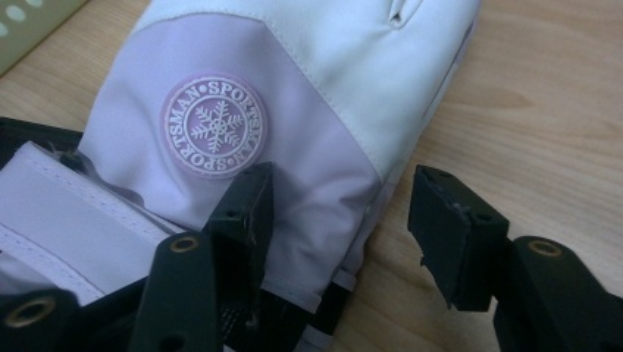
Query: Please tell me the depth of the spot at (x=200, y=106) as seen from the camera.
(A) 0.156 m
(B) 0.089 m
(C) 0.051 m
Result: B
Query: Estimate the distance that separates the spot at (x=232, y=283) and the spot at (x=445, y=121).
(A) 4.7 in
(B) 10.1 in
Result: A
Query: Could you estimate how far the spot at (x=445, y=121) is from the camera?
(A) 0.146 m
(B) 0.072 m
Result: A
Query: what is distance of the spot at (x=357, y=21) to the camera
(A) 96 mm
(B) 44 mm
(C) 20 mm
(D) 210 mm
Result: A
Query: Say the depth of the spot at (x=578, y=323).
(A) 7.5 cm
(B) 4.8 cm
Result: B
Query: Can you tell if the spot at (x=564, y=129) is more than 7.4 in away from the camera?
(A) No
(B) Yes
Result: A
